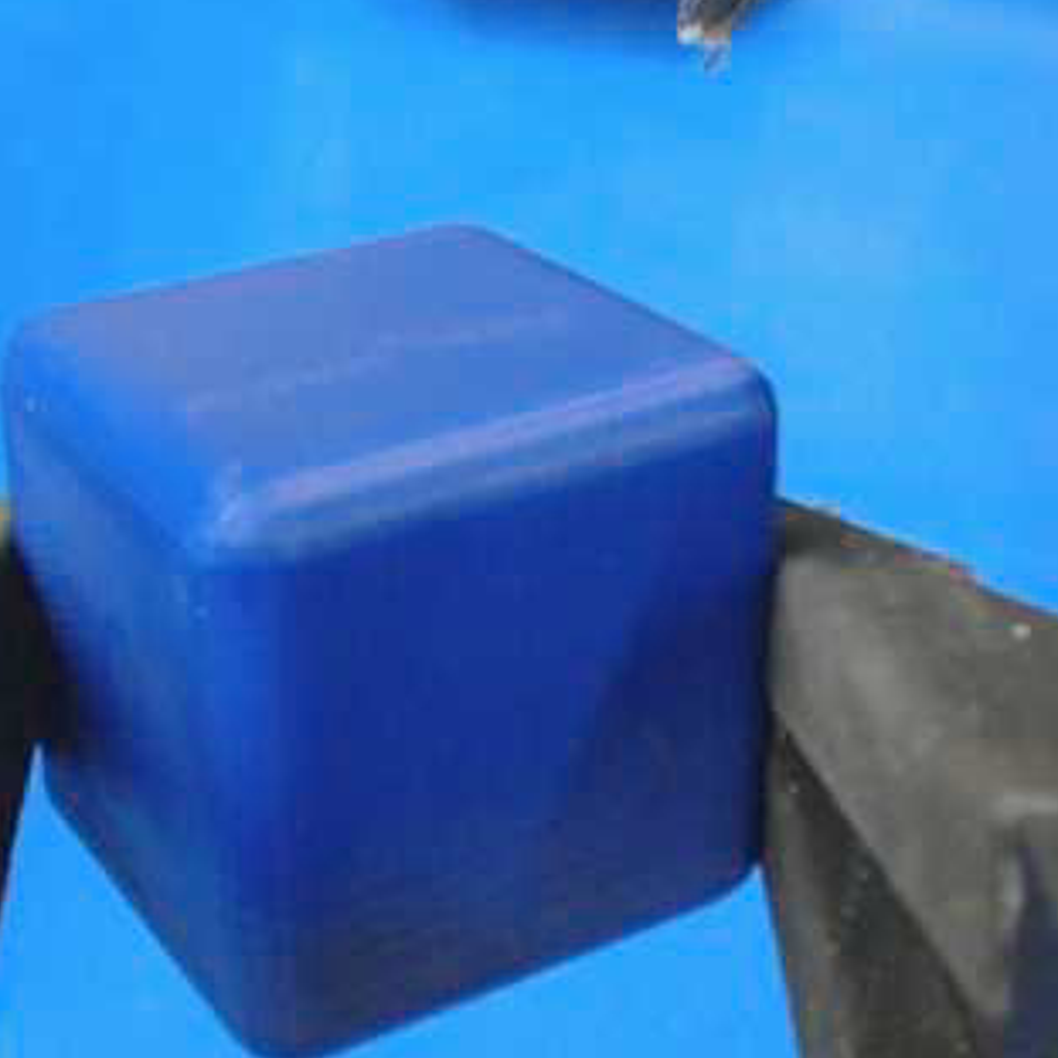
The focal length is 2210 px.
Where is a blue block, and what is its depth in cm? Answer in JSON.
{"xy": [389, 617], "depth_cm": 12.4}
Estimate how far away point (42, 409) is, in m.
0.139
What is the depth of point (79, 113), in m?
0.589
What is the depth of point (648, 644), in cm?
13.5
